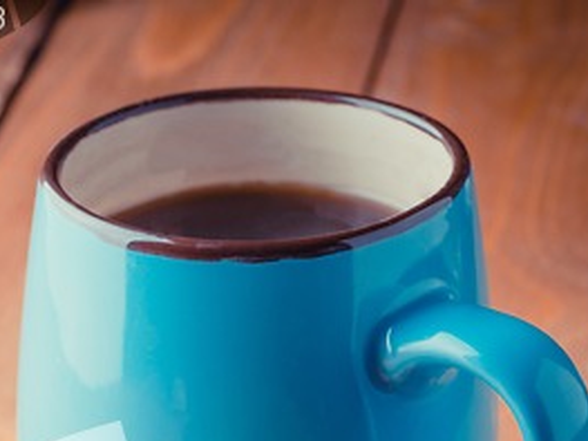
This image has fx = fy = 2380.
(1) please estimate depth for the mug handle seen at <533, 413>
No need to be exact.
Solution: ~44 cm
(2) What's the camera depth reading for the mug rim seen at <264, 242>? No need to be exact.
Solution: ~45 cm
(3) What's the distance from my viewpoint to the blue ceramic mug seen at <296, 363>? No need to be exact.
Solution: ~46 cm
